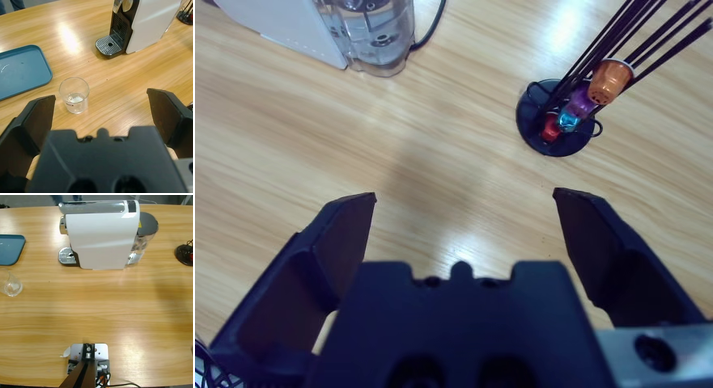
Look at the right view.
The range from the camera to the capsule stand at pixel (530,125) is 32.1 centimetres.
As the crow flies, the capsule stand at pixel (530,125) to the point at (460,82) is 11.2 centimetres.
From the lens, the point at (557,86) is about 30.7 centimetres away.
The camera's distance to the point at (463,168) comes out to 31.6 centimetres.
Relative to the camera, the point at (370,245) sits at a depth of 29.5 centimetres.
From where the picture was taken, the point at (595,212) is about 8.6 centimetres away.
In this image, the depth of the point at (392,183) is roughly 30.5 centimetres.
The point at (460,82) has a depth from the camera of 32.8 centimetres.
